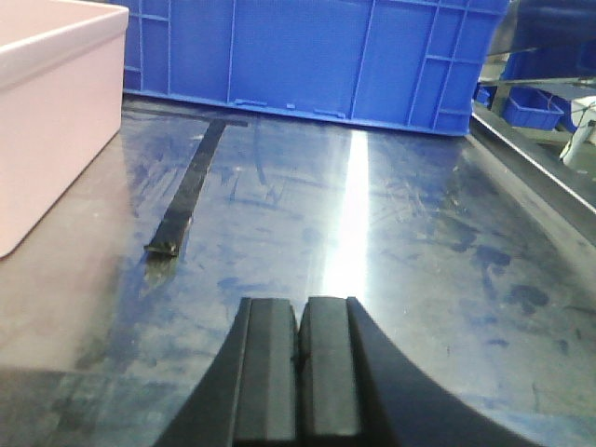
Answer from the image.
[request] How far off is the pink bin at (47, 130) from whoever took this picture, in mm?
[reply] 264
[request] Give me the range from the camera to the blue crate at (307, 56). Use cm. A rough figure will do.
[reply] 50
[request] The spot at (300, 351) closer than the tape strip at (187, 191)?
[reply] yes
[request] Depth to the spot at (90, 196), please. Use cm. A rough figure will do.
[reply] 31
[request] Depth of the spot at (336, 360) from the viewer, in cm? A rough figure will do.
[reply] 9
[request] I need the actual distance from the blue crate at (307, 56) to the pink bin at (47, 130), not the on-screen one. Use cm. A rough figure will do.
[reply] 31
